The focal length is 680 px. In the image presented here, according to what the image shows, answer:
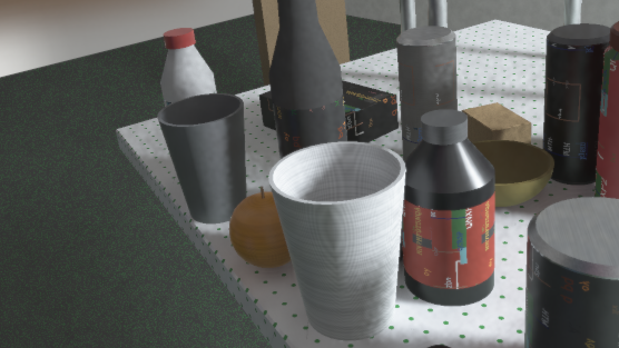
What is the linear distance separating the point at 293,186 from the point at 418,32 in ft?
0.784

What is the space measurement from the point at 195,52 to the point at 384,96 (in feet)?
0.729

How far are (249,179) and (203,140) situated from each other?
0.131m

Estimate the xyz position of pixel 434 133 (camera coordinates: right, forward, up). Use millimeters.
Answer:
(82, 453, 27)

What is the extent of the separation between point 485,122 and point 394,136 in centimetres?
10.5

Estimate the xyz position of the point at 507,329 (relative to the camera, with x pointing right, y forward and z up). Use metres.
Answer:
(0.129, 0.467, -0.102)

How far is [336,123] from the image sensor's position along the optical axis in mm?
562

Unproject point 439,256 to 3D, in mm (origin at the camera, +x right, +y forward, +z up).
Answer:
(88, 475, -56)

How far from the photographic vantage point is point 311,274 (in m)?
0.446

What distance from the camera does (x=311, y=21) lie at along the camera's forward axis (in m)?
0.530

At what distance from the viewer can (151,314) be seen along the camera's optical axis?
6.569ft

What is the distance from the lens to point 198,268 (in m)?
2.193

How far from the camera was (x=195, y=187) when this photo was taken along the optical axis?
605 mm

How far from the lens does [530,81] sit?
85.9 cm

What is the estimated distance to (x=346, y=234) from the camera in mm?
418

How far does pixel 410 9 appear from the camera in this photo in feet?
2.832
